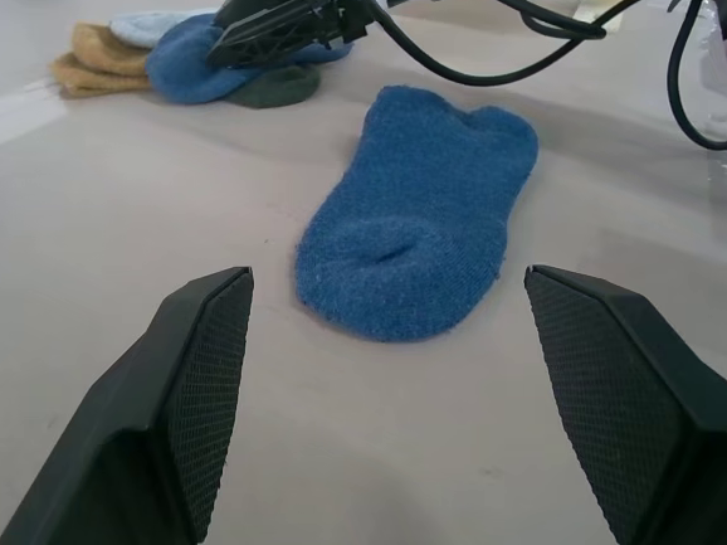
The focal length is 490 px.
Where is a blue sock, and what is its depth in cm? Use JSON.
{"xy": [400, 254], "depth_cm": 18.1}
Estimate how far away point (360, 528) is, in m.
0.116
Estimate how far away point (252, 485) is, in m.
0.123
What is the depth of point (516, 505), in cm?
12.1
